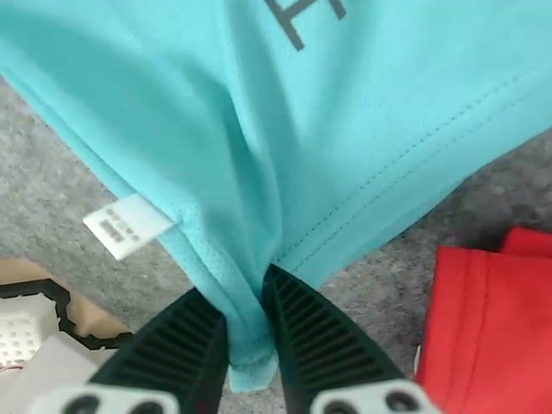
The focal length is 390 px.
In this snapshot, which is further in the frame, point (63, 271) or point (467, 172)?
point (63, 271)

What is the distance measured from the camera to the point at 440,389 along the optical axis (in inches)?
5.47

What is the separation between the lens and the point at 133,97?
0.132 meters

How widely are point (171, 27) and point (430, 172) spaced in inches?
3.97

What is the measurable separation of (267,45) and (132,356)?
0.099m

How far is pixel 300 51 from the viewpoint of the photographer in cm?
12.7

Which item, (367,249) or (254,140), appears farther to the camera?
(367,249)

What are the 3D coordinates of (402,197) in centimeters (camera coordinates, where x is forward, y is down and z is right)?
(14.2, -0.3, 4.3)

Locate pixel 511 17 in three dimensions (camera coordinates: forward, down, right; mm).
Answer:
(113, -55, 66)

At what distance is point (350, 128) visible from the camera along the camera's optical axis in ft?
0.446

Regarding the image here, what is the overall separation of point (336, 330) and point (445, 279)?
5.6cm

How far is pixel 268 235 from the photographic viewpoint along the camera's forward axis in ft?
0.462

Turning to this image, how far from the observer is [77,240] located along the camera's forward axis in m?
0.194

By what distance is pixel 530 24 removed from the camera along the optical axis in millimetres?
113

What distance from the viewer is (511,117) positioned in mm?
124

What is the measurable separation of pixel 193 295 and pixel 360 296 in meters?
0.098

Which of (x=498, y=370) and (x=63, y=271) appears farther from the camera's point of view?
(x=63, y=271)
